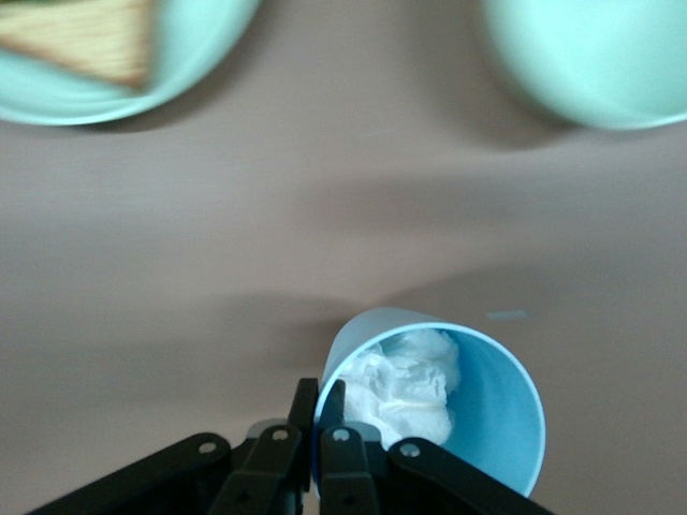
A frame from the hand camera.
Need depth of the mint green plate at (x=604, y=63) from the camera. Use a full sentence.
Seen from the camera, the mint green plate at (x=604, y=63) lies at a depth of 21.9 centimeters.
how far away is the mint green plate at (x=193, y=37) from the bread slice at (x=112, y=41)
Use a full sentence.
The distance from the bread slice at (x=112, y=41) to the mint green plate at (x=193, y=37) is 3.7 centimeters.
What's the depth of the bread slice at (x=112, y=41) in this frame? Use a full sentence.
In camera coordinates, the bread slice at (x=112, y=41) has a depth of 19.3 centimeters.
